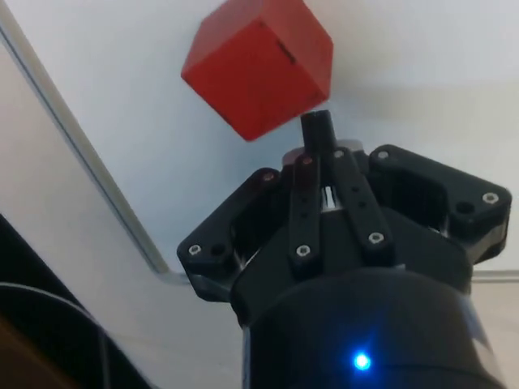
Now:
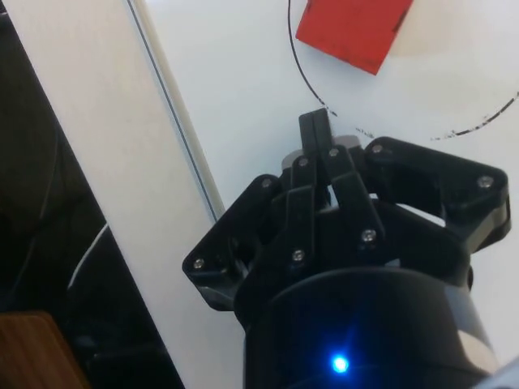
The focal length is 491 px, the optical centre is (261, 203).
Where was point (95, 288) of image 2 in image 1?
out of view
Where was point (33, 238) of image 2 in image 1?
out of view
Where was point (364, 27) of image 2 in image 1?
out of view
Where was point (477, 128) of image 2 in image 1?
out of view
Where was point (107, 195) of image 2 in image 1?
out of view
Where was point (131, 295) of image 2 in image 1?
out of view
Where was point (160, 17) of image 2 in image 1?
out of view
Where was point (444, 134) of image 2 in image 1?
out of view
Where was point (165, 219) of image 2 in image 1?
out of view
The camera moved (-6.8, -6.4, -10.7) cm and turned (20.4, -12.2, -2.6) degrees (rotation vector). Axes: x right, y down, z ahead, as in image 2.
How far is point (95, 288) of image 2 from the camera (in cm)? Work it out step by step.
In image 1: out of view, so can't triangulate
Depth by eye ≈ 152.3 cm
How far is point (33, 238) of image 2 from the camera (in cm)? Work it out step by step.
In image 1: out of view, so can't triangulate
Depth by eye ≈ 150.0 cm
